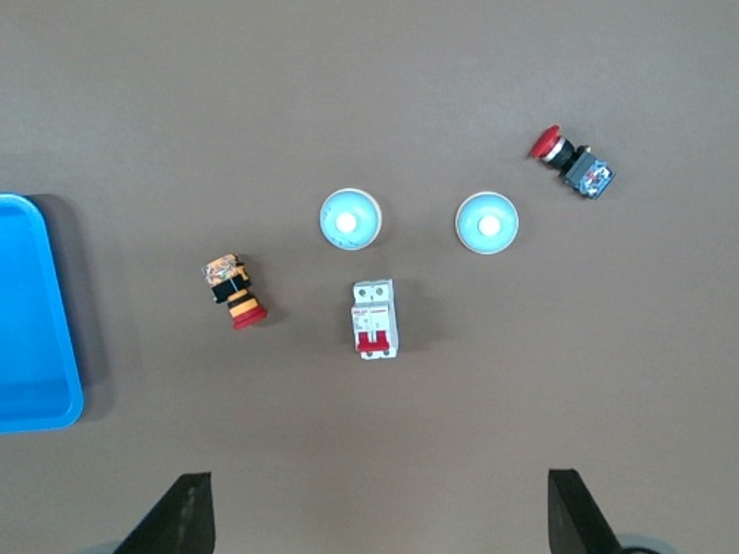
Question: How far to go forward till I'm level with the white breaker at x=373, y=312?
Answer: 391 millimetres

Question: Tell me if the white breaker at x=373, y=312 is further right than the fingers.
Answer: no

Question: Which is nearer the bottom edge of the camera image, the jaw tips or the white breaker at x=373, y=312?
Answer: the jaw tips

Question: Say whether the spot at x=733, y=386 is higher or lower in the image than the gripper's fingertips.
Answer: higher

